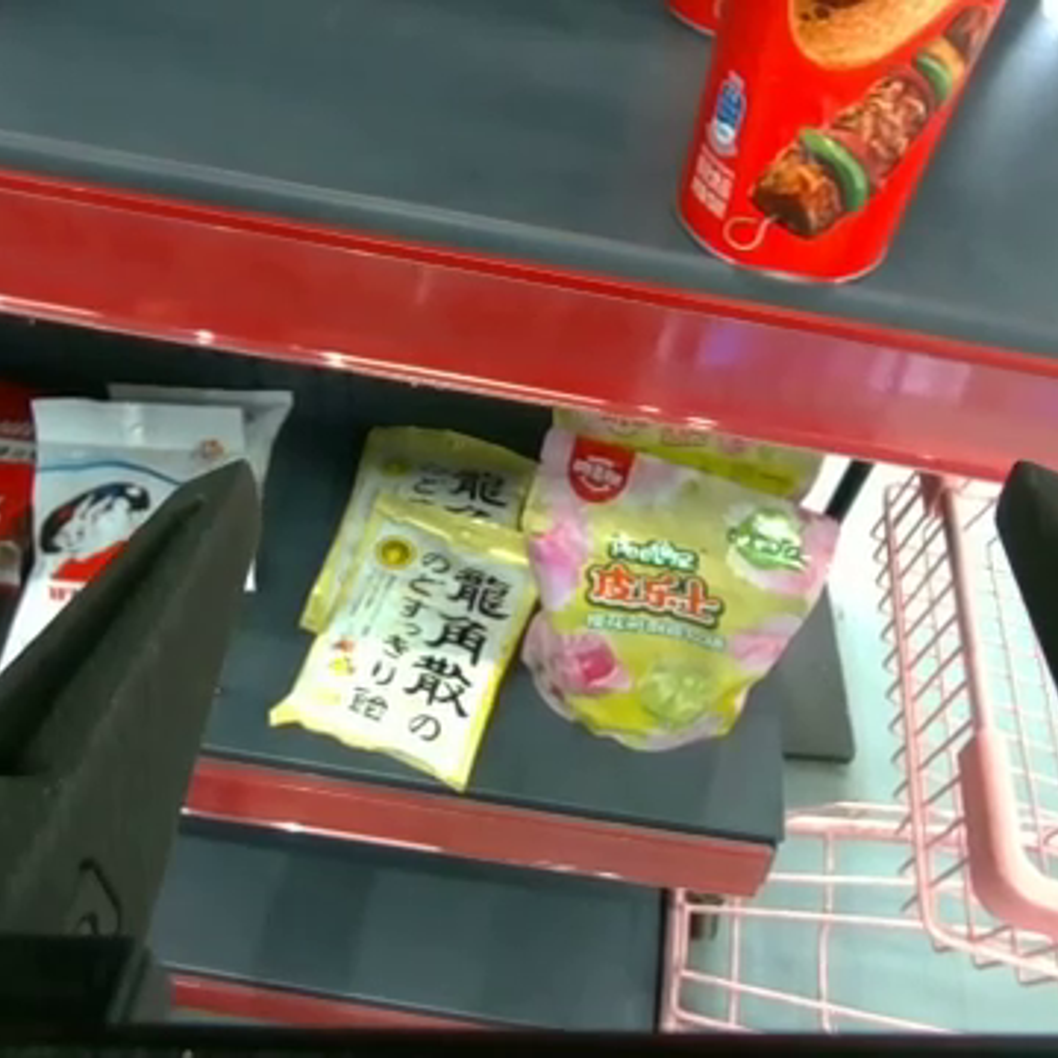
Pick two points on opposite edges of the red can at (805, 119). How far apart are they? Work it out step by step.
Actual size ≈ 6.0 cm
Edge pixels: (705, 98), (932, 147)
Apparent size = sqrt((932 - 705)^2 + (147 - 98)^2) = 232 px
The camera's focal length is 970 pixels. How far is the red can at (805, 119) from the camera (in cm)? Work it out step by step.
Distance from the camera = focal length * actual size / apparent size = 970 * 6.0 / 232 = 25.1 cm
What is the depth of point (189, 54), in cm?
31.9
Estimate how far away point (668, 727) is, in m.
0.625
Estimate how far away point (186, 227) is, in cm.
27.0
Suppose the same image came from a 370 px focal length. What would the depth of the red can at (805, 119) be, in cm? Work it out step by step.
Distance from the camera = focal length * actual size / apparent size = 370 * 6.0 / 232 = 9.6 cm
